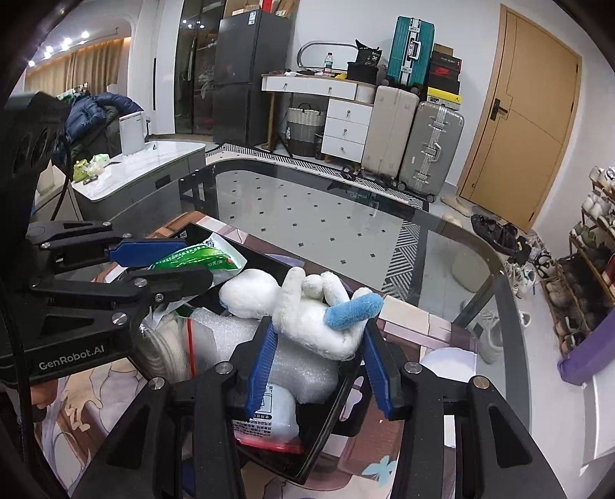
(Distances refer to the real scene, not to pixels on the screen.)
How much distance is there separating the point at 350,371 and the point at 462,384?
6.3cm

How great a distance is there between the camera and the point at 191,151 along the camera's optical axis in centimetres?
83.1

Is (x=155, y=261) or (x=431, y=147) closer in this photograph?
(x=155, y=261)

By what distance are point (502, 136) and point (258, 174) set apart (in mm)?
2111

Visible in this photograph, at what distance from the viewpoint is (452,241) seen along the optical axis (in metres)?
0.442

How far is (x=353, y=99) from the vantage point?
4.603ft

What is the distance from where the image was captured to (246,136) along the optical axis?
74.44 inches

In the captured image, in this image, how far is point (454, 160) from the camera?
5.634 feet

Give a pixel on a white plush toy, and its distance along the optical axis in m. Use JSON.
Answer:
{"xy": [308, 311], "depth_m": 0.119}

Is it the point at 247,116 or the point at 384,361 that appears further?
the point at 247,116

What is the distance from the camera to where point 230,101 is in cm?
170.6

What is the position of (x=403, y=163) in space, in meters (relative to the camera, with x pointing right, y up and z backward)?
(0.620, 0.766, -1.555)

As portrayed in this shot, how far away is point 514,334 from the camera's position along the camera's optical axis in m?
0.250

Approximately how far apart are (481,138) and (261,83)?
199.0 centimetres

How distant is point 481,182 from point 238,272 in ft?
7.609

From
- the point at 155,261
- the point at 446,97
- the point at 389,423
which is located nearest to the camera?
the point at 155,261

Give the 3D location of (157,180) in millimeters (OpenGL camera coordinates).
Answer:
(-629, 334, -717)

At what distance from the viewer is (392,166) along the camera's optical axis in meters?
1.609
